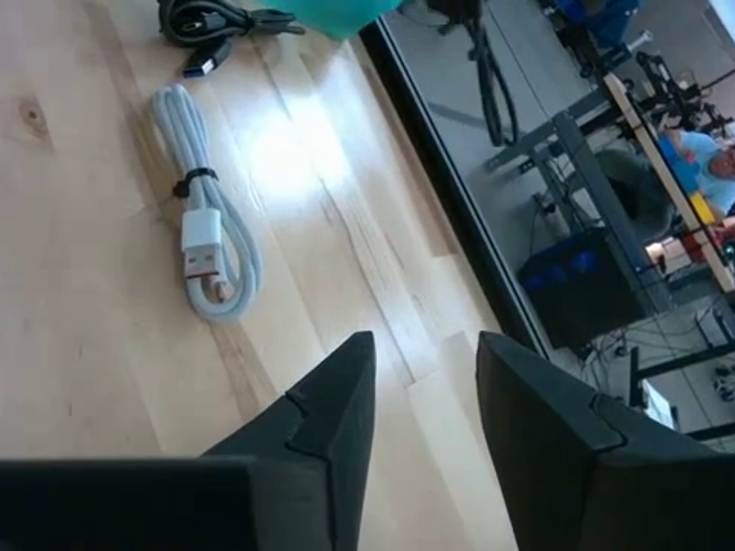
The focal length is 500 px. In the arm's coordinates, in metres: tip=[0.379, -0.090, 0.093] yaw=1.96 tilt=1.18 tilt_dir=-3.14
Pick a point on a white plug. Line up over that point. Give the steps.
White plug: at (201, 244)
Where the gripper would land: (206, 466)
Offset right in the image ≈ -0.029 m
Offset up in the image ≈ 0.070 m
Image right, in the arm's axes = (cos(yaw), sin(yaw)) = (cos(1.96), sin(1.96)) = (-0.379, 0.925)
Image up, in the arm's axes = (-sin(yaw), cos(yaw)) = (-0.925, -0.379)
Move = offset right · image right + offset up · image up = -0.029 · (-0.379, 0.925) + 0.070 · (-0.925, -0.379) = (-0.054, -0.053) m
Goal = tip + move = (0.379, -0.090) + (-0.054, -0.053) = (0.325, -0.143) m
Length of the move = √((-0.054)² + (-0.053)²) = 0.076 m
Lined up already (within 0.02 m)? 0.076 ≥ 0.02, so no
